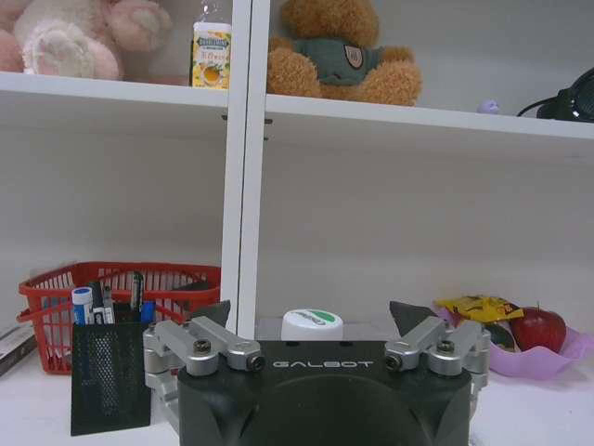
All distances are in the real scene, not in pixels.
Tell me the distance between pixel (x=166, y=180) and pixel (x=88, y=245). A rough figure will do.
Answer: About 17 cm
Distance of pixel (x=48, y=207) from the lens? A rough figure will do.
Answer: About 59 cm
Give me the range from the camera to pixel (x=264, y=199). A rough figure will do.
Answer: About 62 cm
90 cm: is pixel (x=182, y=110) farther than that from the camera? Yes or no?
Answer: No
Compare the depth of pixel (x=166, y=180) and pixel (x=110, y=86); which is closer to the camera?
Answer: Pixel (x=110, y=86)
